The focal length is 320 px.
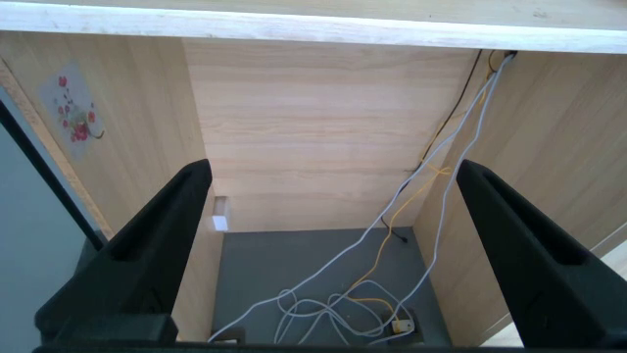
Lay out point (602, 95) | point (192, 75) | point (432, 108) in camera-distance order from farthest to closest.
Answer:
point (432, 108) → point (192, 75) → point (602, 95)

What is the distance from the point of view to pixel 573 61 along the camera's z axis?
618 millimetres

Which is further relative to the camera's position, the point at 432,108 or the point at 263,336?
the point at 263,336

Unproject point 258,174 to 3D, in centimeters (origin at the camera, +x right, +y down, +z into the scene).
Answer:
(-17.1, -3.8, 99.8)

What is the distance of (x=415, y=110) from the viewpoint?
89.8 centimetres

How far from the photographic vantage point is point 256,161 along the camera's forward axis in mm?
961

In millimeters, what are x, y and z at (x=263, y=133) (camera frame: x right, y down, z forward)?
(-141, -144, 895)

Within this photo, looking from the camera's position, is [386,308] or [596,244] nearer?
[596,244]

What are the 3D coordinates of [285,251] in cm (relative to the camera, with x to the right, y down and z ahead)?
(-10.2, 23.1, 116.8)

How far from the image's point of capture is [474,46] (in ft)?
0.79

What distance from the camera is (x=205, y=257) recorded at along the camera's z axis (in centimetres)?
89.5

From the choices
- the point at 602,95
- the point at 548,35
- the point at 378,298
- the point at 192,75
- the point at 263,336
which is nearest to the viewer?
the point at 548,35

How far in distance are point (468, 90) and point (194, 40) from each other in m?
0.68

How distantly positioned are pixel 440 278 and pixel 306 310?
0.46m

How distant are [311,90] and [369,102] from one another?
0.16 meters

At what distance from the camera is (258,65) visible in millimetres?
757

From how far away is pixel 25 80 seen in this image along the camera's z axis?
0.26 m

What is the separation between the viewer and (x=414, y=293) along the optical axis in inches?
44.16

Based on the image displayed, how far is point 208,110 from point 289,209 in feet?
1.48

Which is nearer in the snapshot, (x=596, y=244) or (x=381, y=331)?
(x=596, y=244)

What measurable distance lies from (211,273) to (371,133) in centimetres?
62.5

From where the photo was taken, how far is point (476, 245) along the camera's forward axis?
2.984 feet

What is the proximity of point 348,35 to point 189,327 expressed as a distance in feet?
2.49
